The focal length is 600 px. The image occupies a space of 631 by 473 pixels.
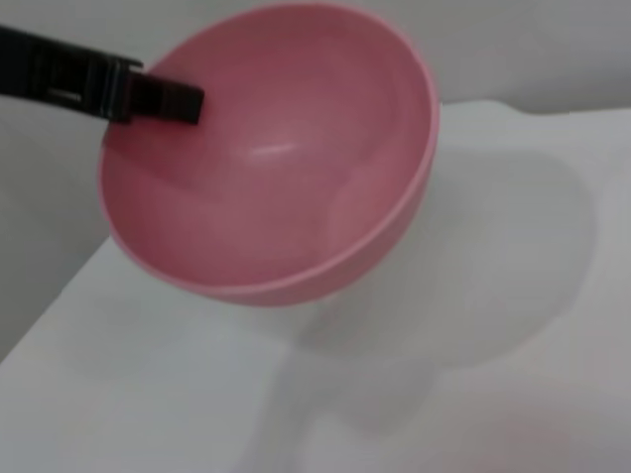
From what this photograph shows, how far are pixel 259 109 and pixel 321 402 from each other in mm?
168

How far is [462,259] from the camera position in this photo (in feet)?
1.163

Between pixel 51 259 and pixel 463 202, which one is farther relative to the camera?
pixel 51 259

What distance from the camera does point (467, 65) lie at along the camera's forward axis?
43.5cm

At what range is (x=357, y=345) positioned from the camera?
1.157 ft

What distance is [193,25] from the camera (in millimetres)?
527

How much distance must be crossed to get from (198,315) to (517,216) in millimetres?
246

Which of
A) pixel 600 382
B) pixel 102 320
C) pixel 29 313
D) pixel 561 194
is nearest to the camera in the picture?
pixel 600 382

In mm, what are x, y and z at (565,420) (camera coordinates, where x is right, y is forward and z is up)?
(106, 256, -78)

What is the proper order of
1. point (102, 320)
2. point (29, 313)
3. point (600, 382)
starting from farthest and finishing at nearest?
point (29, 313)
point (102, 320)
point (600, 382)

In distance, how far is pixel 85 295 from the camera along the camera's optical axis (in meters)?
0.596

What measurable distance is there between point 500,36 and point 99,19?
0.368 metres

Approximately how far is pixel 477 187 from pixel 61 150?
585 mm

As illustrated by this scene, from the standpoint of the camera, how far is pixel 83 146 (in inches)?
29.96

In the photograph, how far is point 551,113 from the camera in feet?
1.415

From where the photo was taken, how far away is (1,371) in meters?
0.579

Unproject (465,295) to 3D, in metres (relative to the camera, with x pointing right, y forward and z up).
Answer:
(0.084, 0.334, -0.033)

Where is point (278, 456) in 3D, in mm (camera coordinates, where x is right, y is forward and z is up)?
(-20, 326, -119)

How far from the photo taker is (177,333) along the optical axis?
1.517 feet

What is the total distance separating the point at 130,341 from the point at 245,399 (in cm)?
16.2

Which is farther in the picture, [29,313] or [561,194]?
[29,313]
